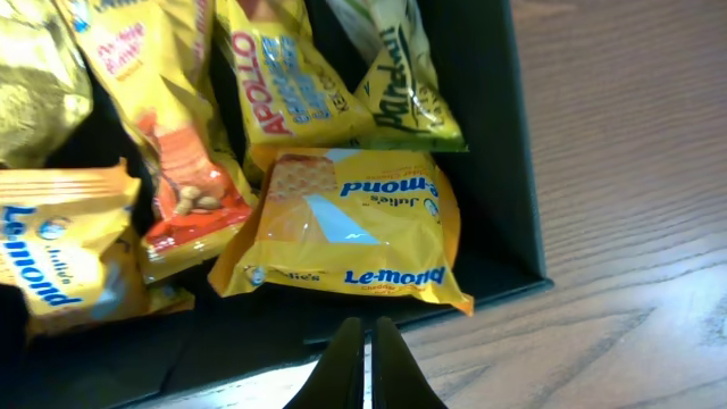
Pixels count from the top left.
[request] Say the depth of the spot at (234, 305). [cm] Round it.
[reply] 16 cm.
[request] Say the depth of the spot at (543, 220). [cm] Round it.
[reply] 20 cm.
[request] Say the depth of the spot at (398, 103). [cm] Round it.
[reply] 13 cm.
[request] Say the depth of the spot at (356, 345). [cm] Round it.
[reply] 8 cm.
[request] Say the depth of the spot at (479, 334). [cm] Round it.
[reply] 20 cm.
